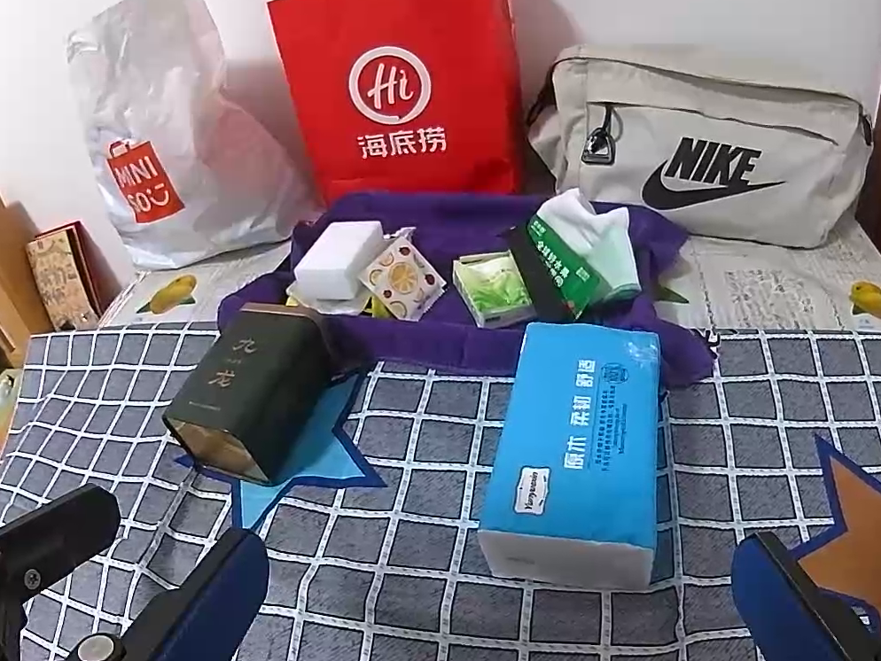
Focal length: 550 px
**If the camera may only move in a straight line, which of the blue tissue pack or the small green packet @ (x=580, y=283) is the shorter trip to bump?**
the blue tissue pack

**Were both items moved onto the same ray from the camera without changing their distances, which would be the occluded one, the blue tissue pack or the small green packet @ (x=580, y=283)?**
the small green packet

**Treating the picture as a map oriented with north at the top, which is further south: the blue tissue pack or the small green packet @ (x=580, y=283)?**
the blue tissue pack

**Which half of the photo, right or left, would you crop off to get rid of the small green packet @ (x=580, y=283)?**
right

